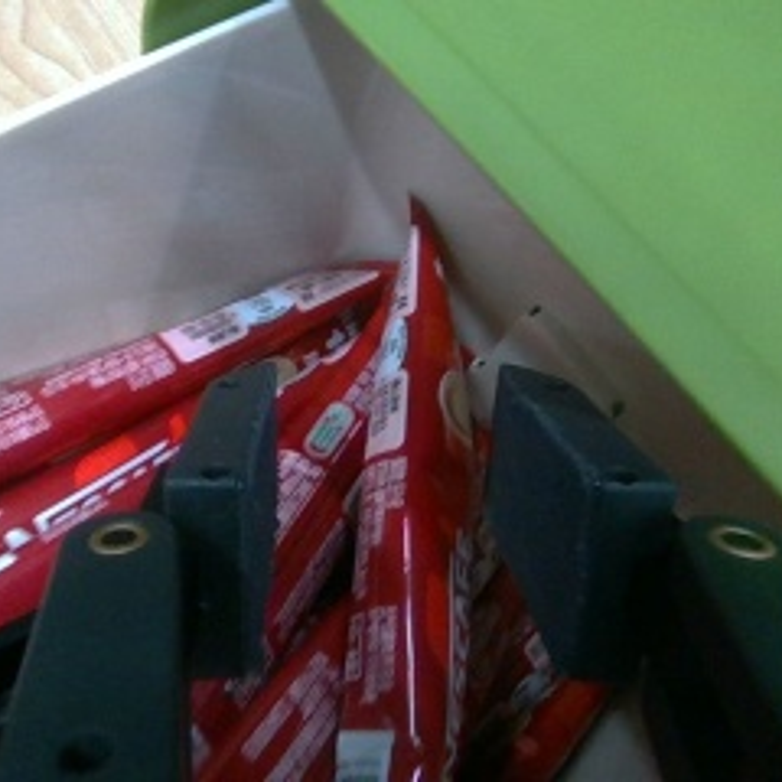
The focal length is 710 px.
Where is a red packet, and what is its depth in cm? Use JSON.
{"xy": [415, 552], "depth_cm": 10.9}
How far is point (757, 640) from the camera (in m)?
0.05
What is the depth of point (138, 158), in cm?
12.0
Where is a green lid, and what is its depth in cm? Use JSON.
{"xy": [744, 151], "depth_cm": 9.4}
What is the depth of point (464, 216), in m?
0.14
